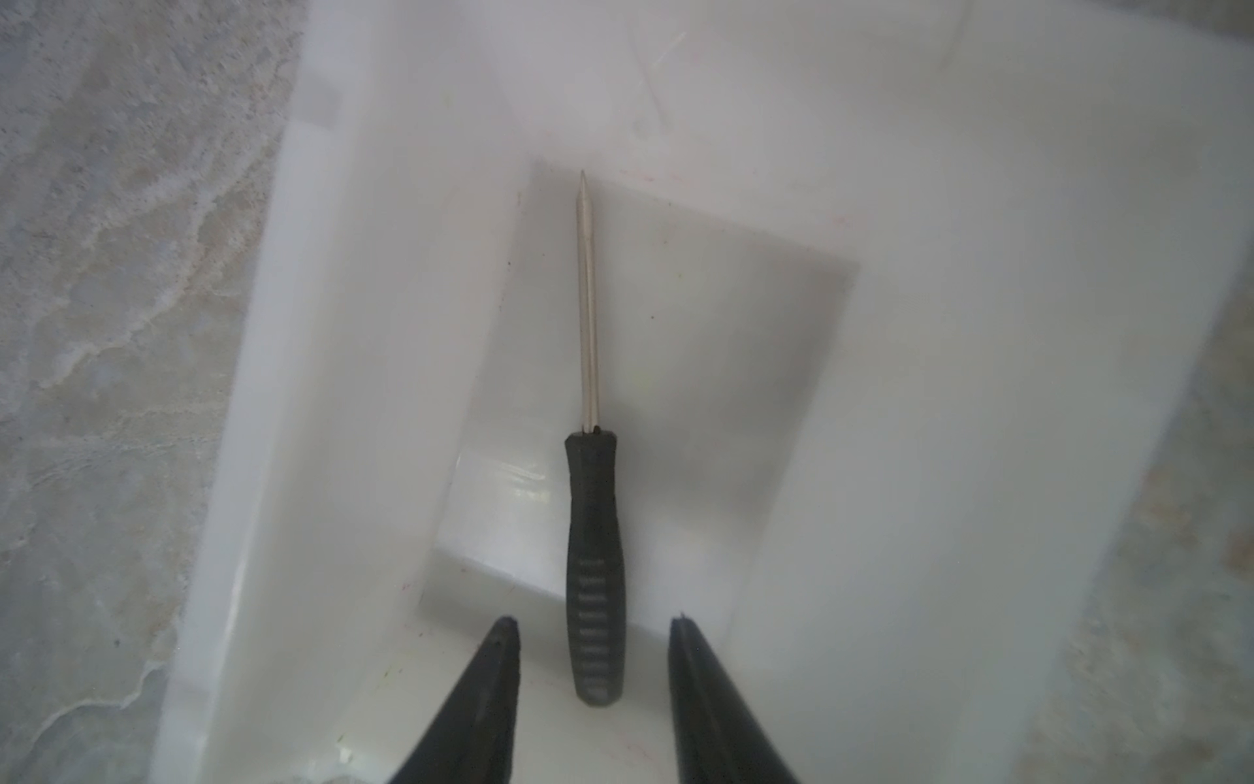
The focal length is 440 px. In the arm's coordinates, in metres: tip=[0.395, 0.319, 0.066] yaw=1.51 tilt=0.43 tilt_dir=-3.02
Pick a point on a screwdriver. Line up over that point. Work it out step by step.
Screwdriver: at (593, 543)
Where the gripper would land: (626, 560)
Offset right in the picture ≈ -0.009 m
Offset up in the picture ≈ 0.006 m
Picture right, in the arm's axes = (cos(yaw), sin(yaw)) = (cos(1.51), sin(1.51)) = (0.061, 0.998)
Picture up, in the arm's axes = (-sin(yaw), cos(yaw)) = (-0.998, 0.061)
Move = offset right × picture right + offset up × picture up = -0.009 × (0.061, 0.998) + 0.006 × (-0.998, 0.061) = (-0.007, -0.009) m
Goal = tip + move = (0.395, 0.319) + (-0.007, -0.009) = (0.388, 0.310) m
Distance to move = √((-0.007)² + (-0.009)²) = 0.011 m
Lined up before the move (within 0.02 m)? 0.011 < 0.02, so yes
